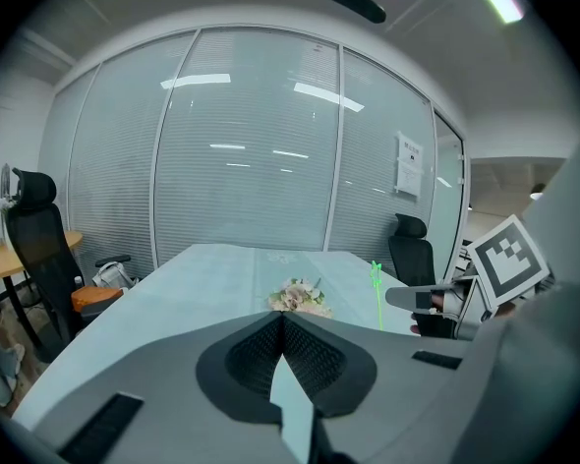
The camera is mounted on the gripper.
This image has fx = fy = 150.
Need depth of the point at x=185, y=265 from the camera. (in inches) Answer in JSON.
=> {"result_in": 19.6}
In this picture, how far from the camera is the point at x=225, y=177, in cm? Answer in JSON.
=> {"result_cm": 78.0}
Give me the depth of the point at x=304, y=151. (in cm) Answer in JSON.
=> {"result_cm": 83.4}
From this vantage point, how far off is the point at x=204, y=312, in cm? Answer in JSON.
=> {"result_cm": 30.0}
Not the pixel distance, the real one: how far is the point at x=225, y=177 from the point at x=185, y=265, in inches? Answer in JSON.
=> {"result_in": 20.8}
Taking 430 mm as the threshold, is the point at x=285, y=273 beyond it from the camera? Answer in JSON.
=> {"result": true}
